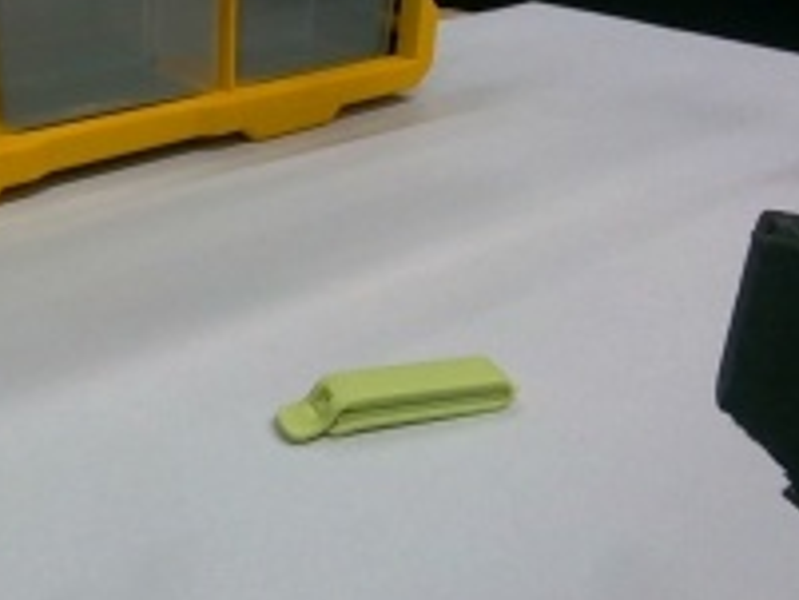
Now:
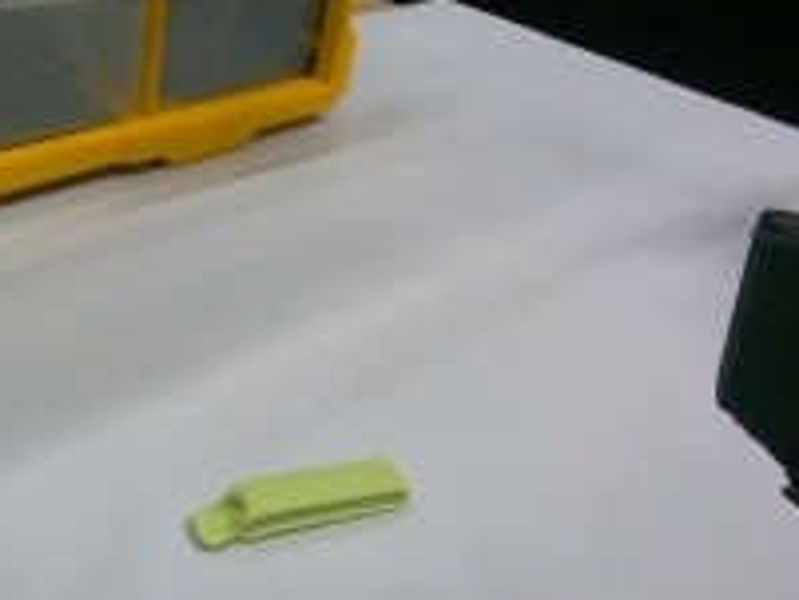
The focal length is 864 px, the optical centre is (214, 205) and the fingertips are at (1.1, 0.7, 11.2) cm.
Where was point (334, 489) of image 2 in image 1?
[431, 380]
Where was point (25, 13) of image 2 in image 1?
out of view
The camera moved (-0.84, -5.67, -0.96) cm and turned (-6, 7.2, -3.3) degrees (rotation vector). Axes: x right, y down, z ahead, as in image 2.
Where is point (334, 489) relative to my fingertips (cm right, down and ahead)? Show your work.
Same point in image 1: (431, 380)
Lens distortion: small
Without the rotation = (431, 380) rotated by (6, -7.2, 3.3) degrees = (309, 293)
Parallax in y = 293 - 489 = -196 px
Pixels from centre = 293 - 205 = 88 px
Depth = (focal length × move down - pixels from centre × move ahead) / parallax = (864 × (-5.67) - 88 × (-0.96)) / (-196) = (-4898.88 - (-84.48)) / (-196) = -4814.4 / (-196) = 24.6 cm
Right of the camera = (x - centre x) × depth / focal length = (334 - 214) × 24.6 / 864 = 3.4 cm
Down from the camera = (y - centre y) × depth / focal length = (489 - 205) × 24.6 / 864 = 8.1 cm
From the fingertips = (right, down, depth) - fingertips = (3.4, 8.1, 24.6) - (1.1, 0.7, 11.2) = (2.3, 7.4, 13.4) cm
Would the fingertips close on that exact spot? no
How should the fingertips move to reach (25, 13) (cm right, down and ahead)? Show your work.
Same point in image 1: out of view, so can't triangulate
Depth ≈ 34.3 cm
Right of the camera = (x - centre x) × depth / focal length = (25 - 214) × 34.3 / 864 = -7.5 cm
Down from the camera = (y - centre y) × depth / focal length = (13 - 205) × 34.3 / 864 = -7.6 cm
From the fingertips = (right, down, depth) - fingertips = (-7.5, -7.6, 34.3) - (1.1, 0.7, 11.2) = (-8.6, -8.3, 23.1) cm
Would the fingertips close on that exact spot? no
